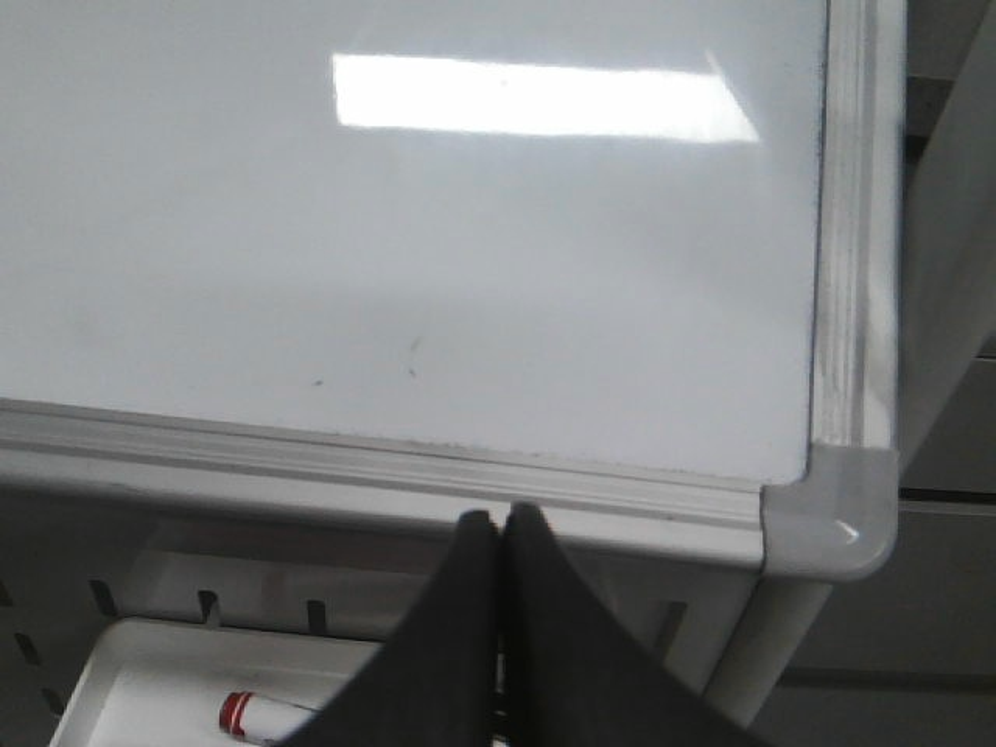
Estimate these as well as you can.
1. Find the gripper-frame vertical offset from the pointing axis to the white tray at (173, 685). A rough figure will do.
Move 15 centimeters down.
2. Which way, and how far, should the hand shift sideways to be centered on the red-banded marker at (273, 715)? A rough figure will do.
8 centimeters to the left or so.
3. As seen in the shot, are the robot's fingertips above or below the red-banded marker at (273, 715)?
In the shot, the robot's fingertips are above the red-banded marker at (273, 715).
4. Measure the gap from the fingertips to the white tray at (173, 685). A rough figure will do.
Around 24 centimeters, I'd say.
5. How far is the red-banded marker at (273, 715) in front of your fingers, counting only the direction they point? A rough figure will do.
About 12 centimeters, forward only.
